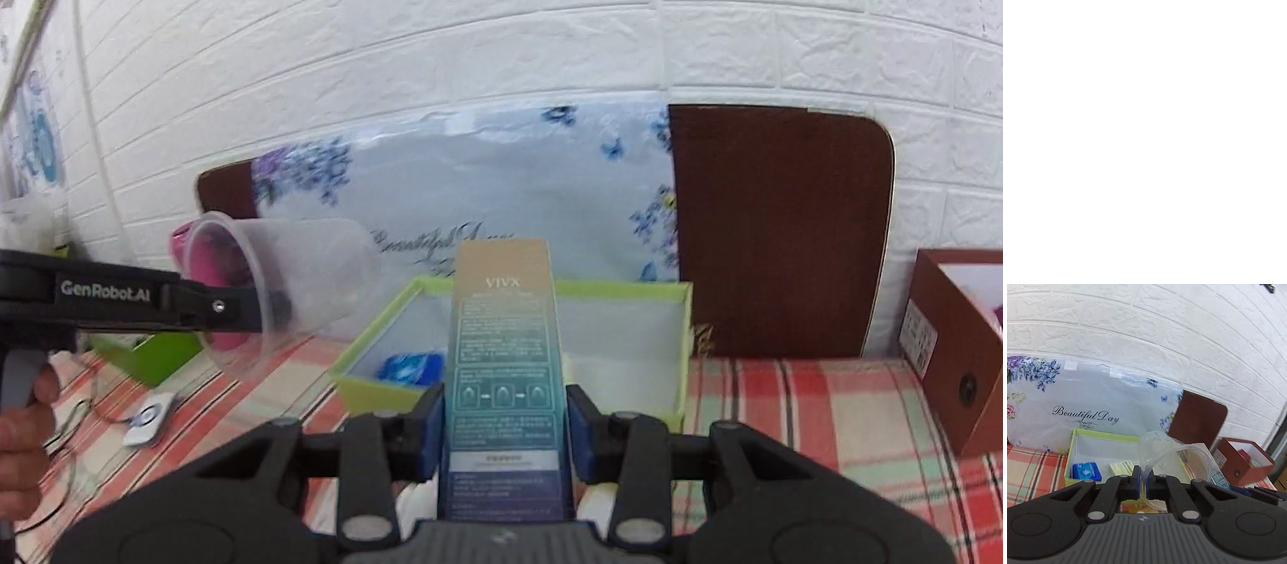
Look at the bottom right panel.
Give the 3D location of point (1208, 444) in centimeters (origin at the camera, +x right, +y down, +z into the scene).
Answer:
(22.3, 7.2, 55.3)

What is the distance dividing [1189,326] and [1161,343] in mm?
95

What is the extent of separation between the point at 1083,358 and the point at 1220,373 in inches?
15.38

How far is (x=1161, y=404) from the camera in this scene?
1.378ft

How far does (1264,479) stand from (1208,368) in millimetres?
612

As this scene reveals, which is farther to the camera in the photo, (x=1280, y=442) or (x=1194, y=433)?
(x=1280, y=442)

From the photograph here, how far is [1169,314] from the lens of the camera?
0.324 m

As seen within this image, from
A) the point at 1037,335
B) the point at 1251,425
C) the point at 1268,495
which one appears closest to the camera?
the point at 1268,495

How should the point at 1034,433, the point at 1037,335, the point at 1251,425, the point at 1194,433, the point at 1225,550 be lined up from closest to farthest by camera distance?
the point at 1225,550 < the point at 1037,335 < the point at 1034,433 < the point at 1194,433 < the point at 1251,425

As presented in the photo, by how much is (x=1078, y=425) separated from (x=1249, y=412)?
63.9cm

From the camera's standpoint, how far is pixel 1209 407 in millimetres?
473

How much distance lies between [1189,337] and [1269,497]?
1.292 ft

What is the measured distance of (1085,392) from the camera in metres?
0.349

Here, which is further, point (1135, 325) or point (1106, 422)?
point (1106, 422)

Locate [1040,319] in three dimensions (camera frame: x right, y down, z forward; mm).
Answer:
(-240, -243, 245)

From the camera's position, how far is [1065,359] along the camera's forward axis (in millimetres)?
310

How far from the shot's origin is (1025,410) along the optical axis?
317 mm

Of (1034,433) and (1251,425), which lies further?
(1251,425)

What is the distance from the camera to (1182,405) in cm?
44.0

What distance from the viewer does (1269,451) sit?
87.4cm

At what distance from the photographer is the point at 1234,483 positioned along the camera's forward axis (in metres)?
0.485

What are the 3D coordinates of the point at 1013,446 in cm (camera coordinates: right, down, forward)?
(-39.3, 6.1, 34.6)

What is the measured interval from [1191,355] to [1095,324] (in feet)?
0.844
